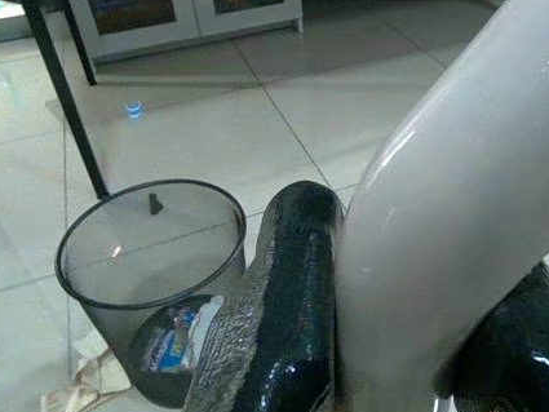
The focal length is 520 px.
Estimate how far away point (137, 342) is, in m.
0.67
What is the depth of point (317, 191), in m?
0.08
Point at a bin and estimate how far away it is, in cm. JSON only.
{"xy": [153, 262], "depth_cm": 82.3}
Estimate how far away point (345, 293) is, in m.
0.06
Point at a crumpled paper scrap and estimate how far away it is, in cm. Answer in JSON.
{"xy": [75, 391], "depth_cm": 75.1}
